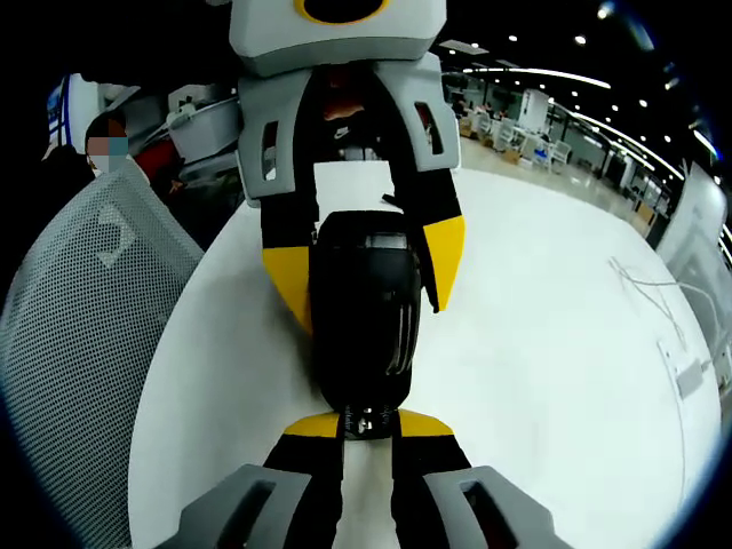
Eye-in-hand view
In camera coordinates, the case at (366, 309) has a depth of 3.5 inches.
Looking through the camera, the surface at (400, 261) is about 3.5 inches away.
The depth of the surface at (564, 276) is 7.5 inches.
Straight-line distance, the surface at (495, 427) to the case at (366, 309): 4.2 inches.
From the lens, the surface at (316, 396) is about 5.1 inches away.
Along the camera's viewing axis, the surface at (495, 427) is 4.4 inches out.
